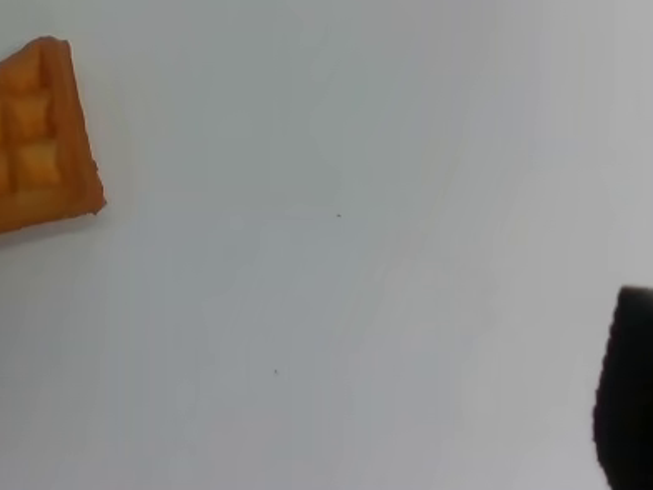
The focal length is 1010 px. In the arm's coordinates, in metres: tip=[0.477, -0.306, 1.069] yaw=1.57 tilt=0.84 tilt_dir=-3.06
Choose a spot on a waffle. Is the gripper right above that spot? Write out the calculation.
Waffle: pixel (5, 152)
Going straight down, the gripper lands: below the image
Error right in the image ~ -0.107 m
Error up in the image ~ 0.150 m
Image right, in the arm's axes = (cos(yaw), sin(yaw)) = (cos(1.57), sin(1.57)) = (0.001, 1.000)
Image up, in the arm's axes = (-sin(yaw), cos(yaw)) = (-1.000, 0.001)
Move = error right * image right + error up * image up = -0.107 * (0.001, 1.000) + 0.150 * (-1.000, 0.001) = (-0.150, -0.107) m
New position = tip + move = (0.477, -0.306) + (-0.150, -0.107) = (0.327, -0.413) m
Distance to move = sqrt((-0.150)**2 + (-0.107)**2) = 0.184 m
Lined up (within 0.02 m)? 0.184 >= 0.02, so no
